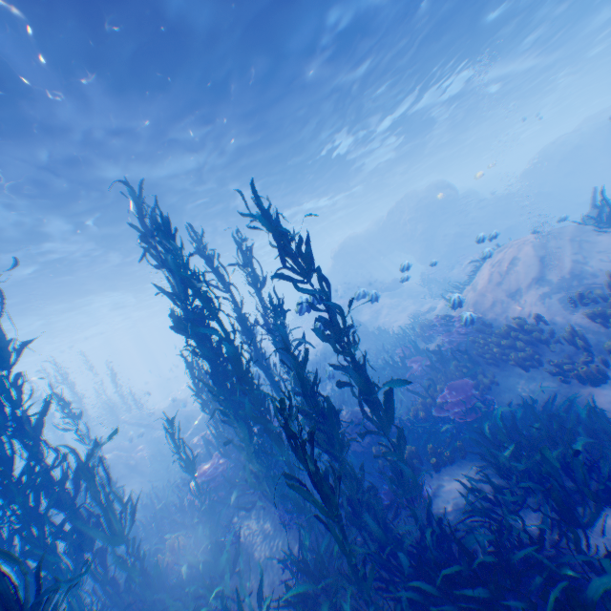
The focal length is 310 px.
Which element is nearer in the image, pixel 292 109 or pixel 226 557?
pixel 226 557

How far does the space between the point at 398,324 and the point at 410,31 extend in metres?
15.8

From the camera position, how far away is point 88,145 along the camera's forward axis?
402 inches

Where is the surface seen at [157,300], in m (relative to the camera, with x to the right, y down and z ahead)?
(-20.83, -0.74, 42.88)

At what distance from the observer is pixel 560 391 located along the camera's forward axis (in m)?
7.57

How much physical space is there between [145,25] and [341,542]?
37.5 ft

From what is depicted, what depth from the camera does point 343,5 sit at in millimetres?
9336

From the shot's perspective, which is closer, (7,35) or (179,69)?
(7,35)

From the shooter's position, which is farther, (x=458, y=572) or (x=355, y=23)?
(x=355, y=23)

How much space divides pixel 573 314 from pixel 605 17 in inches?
908

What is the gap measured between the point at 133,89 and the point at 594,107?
7163cm

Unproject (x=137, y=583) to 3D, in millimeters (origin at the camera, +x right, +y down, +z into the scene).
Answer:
(-3402, 5651, 6203)

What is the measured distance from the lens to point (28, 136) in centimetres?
889

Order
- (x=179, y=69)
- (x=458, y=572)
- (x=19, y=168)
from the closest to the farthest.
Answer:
(x=458, y=572), (x=179, y=69), (x=19, y=168)

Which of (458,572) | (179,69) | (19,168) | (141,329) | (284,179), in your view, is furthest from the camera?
(141,329)

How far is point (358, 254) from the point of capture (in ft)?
111

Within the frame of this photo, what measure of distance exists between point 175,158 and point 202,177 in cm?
255

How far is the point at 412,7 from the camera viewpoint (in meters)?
10.7

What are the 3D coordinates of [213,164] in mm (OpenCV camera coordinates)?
(-4486, -6856, 14875)

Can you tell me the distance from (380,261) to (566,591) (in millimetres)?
35929

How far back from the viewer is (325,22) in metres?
9.65

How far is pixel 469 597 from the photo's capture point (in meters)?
4.18

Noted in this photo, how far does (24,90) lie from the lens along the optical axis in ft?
24.9
